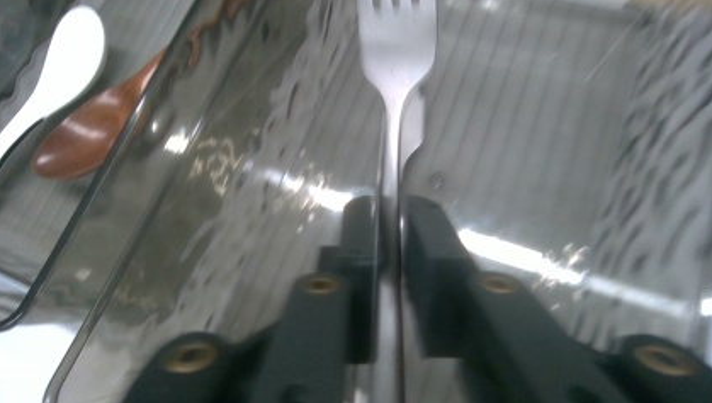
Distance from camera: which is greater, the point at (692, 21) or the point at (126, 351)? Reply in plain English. The point at (692, 21) is deeper.
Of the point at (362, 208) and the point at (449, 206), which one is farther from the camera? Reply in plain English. That would be the point at (449, 206).
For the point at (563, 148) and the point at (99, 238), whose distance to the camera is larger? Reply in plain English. The point at (563, 148) lies farther out.
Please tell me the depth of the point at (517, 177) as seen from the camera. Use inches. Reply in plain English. It's 7.1 inches away.
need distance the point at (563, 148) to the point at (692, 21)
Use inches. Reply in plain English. approx 2.6 inches
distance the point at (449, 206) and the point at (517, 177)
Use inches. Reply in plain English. Straight line: 1.4 inches.
